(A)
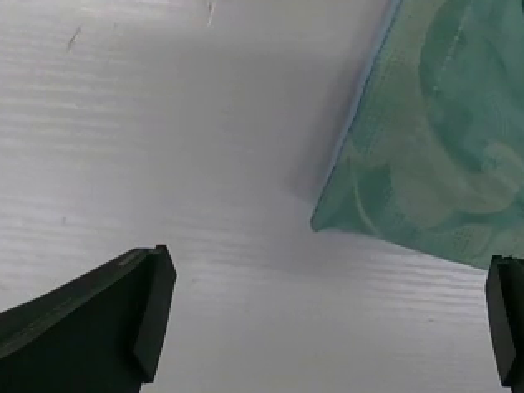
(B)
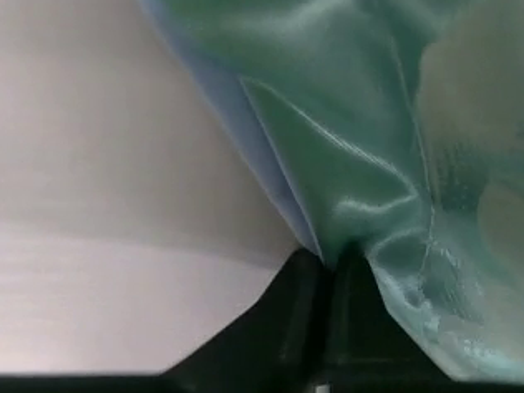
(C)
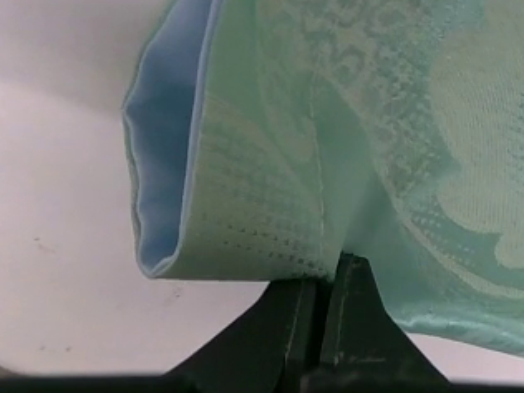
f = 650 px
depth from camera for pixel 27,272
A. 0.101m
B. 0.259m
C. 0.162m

C. 0.162m

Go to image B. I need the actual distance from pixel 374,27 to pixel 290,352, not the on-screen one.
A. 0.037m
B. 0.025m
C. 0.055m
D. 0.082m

C. 0.055m

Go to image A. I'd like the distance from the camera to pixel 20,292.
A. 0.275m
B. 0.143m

A. 0.275m

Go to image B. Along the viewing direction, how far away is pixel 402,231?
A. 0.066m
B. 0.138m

B. 0.138m

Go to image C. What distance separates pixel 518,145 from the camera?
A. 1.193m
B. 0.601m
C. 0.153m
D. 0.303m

C. 0.153m

